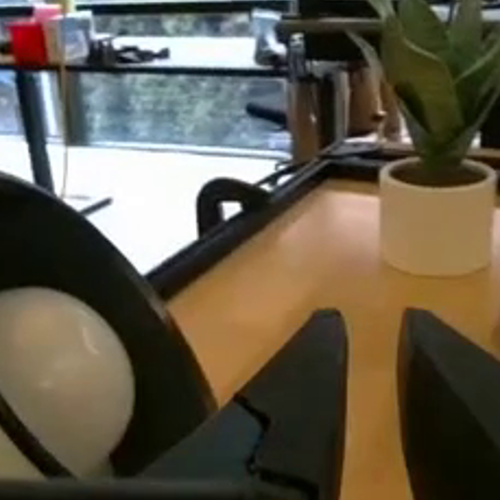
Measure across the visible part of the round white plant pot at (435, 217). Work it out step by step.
Real size ≈ 8.9 cm
Opposite edges: (381, 217), (492, 217)
Apparent size = 492 − 381 = 111 px
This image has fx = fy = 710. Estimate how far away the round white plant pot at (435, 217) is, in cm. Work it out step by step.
Distance from the camera = focal length × real size / apparent size = 710 × 8.9 / 111 = 56.9 cm
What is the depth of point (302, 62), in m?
1.29
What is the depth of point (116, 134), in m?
3.72
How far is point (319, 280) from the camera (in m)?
0.57
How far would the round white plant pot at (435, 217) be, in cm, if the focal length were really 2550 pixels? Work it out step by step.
Distance from the camera = focal length × real size / apparent size = 2550 × 8.9 / 111 = 204.5 cm
